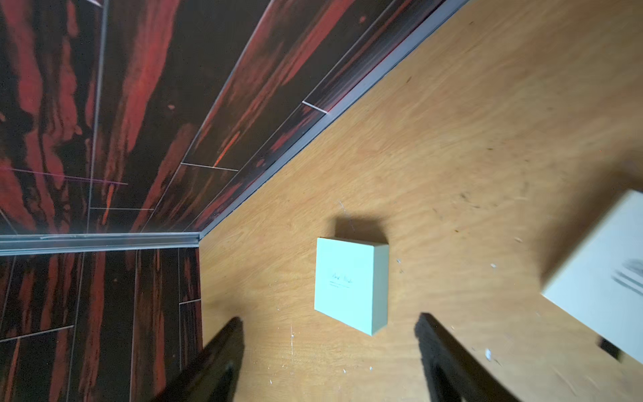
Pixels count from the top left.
### In this image, is the flat white box narrower than 5 cm?
no

### How far does the camera sit from the flat white box? Roughly is fine. Tell me briefly.
The distance from the camera to the flat white box is 27 cm.

